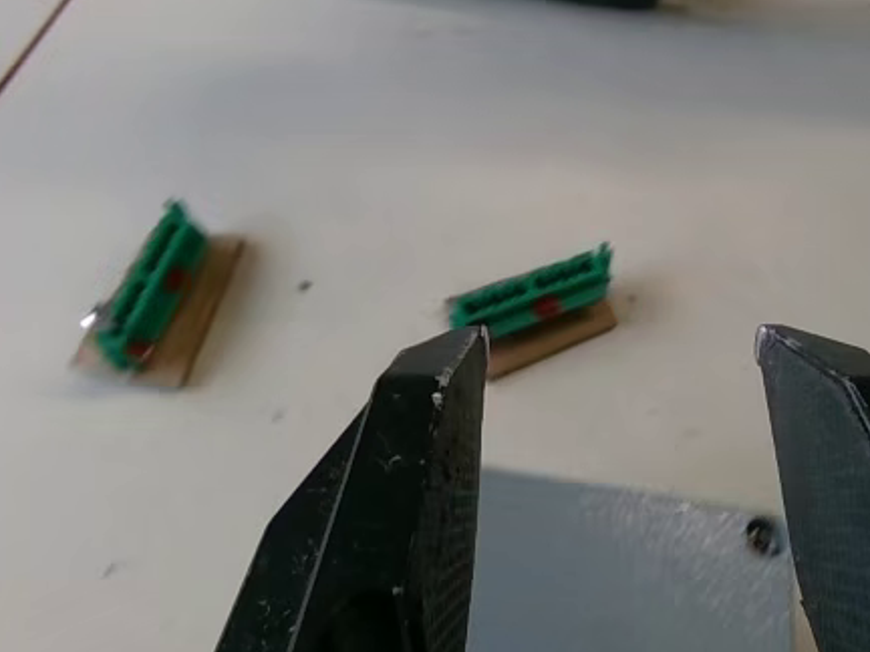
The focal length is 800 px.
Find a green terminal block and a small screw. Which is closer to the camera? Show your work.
Green terminal block: at (512, 304), depth: about 21.5 cm
Small screw: at (762, 536), depth: about 14.3 cm
Depths: 14.3 < 21.5
Closer to the camera: small screw
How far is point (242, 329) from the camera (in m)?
0.225
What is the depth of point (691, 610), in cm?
13.6
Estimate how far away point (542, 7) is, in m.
0.321
